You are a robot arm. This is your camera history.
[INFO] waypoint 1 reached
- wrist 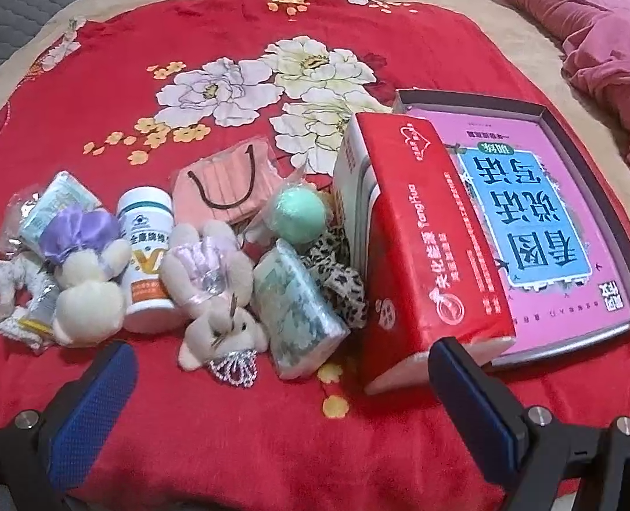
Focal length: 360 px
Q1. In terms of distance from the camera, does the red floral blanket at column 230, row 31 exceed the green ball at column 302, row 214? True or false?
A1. true

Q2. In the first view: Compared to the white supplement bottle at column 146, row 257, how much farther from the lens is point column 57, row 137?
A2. 117 millimeters

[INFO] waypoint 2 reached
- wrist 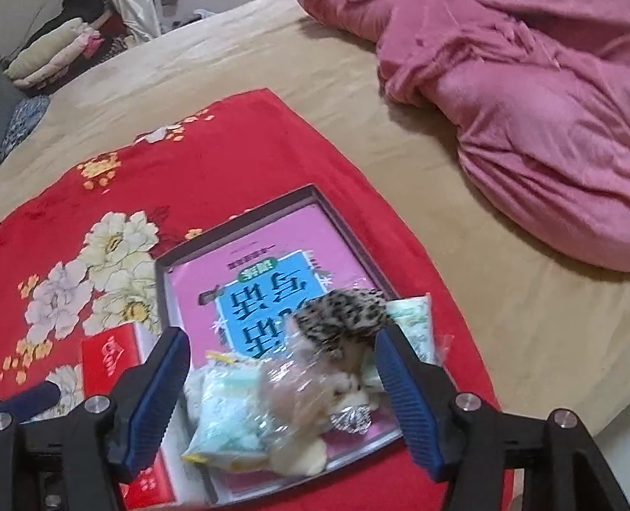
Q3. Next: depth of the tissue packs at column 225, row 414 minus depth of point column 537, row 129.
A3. -80 millimeters

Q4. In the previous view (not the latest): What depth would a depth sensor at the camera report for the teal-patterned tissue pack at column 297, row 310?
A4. 204 millimeters

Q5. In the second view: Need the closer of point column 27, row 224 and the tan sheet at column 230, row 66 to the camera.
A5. point column 27, row 224

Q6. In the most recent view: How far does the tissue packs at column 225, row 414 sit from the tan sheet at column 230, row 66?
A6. 902 millimeters

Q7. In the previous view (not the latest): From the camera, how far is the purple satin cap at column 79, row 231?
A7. 203 millimeters

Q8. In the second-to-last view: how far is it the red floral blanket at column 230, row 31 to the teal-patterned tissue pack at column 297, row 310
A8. 489 millimeters

